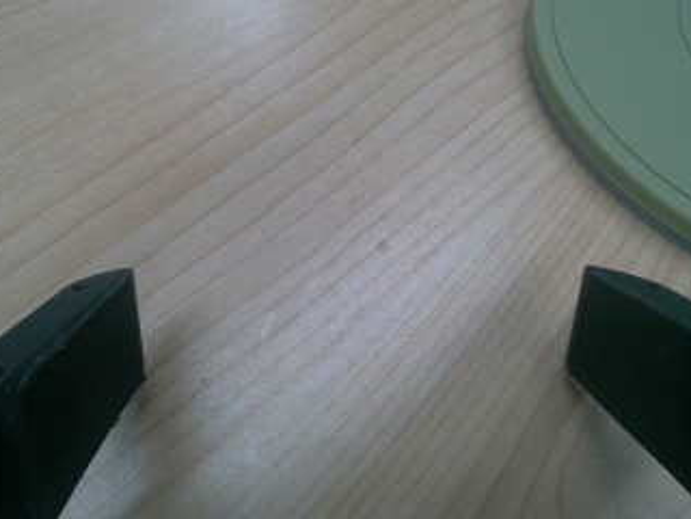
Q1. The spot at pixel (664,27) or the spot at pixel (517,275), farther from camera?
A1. the spot at pixel (664,27)

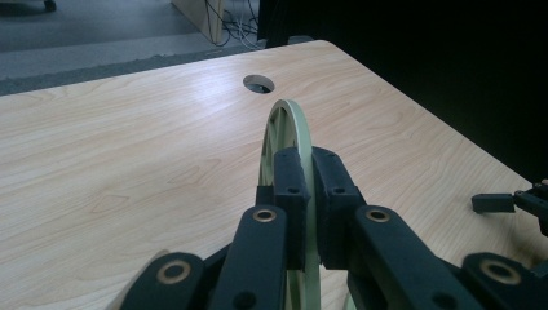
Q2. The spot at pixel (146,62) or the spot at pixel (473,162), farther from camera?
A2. the spot at pixel (146,62)

